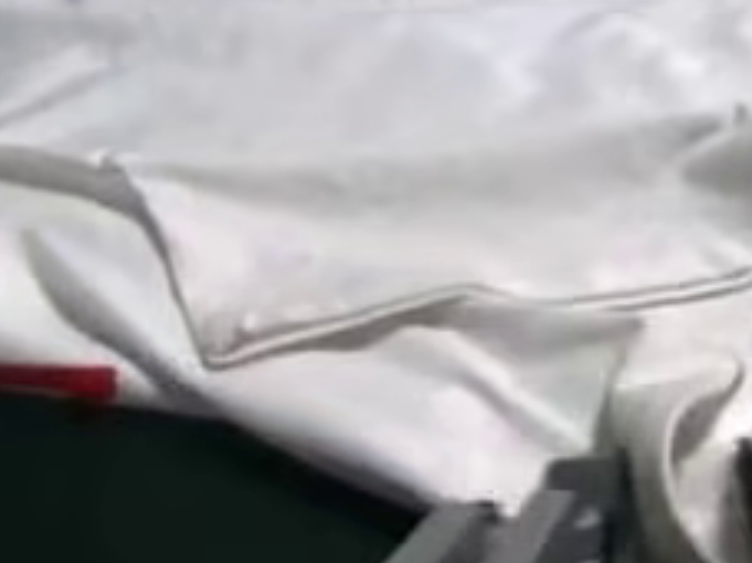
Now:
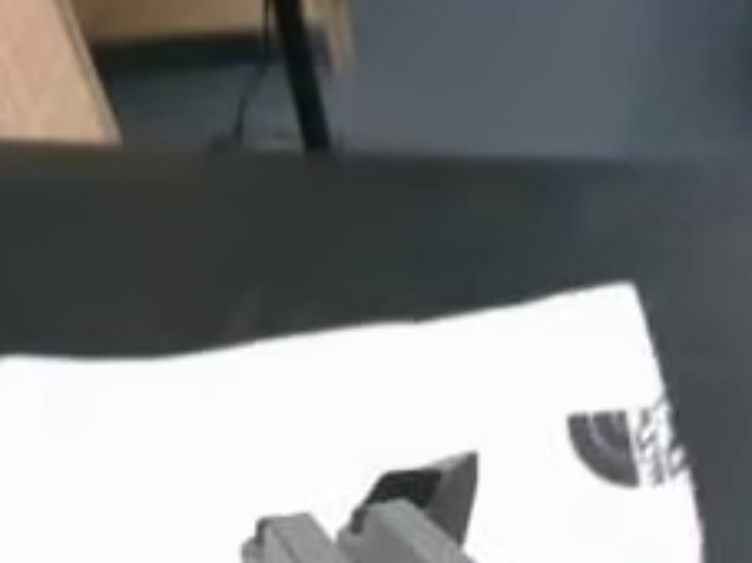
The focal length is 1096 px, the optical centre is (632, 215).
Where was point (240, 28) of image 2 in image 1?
hidden
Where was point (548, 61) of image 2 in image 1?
hidden
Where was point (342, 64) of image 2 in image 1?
hidden
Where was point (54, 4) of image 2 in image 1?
hidden
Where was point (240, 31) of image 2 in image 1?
hidden
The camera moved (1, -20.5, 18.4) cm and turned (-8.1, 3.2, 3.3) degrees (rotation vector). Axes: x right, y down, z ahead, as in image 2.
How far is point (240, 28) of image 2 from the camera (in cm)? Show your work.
In image 1: hidden, so can't triangulate
Depth by eye ≈ 185.3 cm
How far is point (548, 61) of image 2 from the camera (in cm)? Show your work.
In image 1: hidden, so can't triangulate
Depth by eye ≈ 197.6 cm
